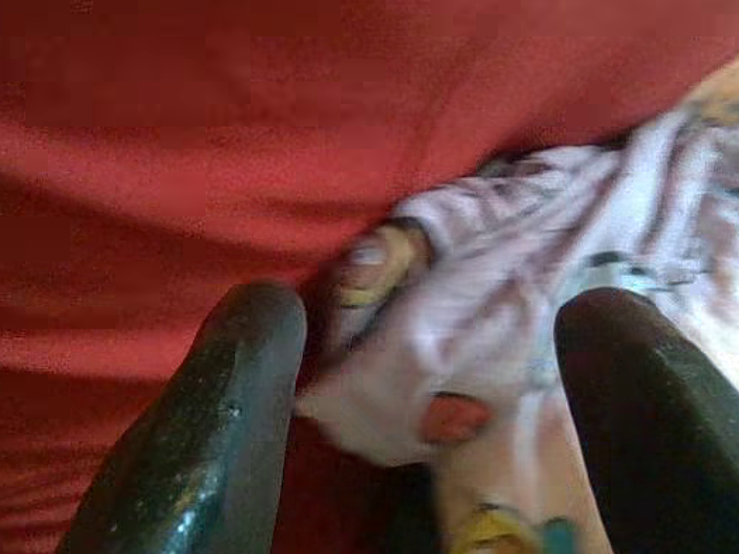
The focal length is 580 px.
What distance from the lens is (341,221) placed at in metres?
0.31

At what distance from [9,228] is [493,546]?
13.81 inches

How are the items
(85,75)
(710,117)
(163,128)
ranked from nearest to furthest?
(85,75)
(163,128)
(710,117)

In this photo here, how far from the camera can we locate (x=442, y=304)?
1.278 feet

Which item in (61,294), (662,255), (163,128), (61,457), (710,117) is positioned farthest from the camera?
(710,117)

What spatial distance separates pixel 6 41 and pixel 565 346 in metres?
0.13

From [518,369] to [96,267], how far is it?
285 mm

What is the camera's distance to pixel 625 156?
0.53m

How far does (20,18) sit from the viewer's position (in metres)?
0.12

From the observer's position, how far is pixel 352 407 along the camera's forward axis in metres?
0.39

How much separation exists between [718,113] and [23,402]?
810 mm

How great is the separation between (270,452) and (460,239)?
1.138 ft

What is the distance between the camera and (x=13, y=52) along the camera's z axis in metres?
0.12

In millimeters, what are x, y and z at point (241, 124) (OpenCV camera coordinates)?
(-41, -48, 181)

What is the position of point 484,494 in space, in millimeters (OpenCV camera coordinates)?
(80, 151, 390)

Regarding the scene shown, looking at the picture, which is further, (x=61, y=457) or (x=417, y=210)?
(x=417, y=210)

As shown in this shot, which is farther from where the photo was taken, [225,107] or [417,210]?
[417,210]

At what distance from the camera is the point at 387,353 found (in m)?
0.38

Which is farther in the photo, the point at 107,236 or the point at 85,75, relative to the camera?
the point at 107,236

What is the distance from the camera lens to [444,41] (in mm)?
221

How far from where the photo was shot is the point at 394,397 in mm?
381

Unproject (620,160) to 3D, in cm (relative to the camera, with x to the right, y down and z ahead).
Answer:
(23.4, -10.9, 52.4)

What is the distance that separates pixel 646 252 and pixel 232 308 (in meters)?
0.46
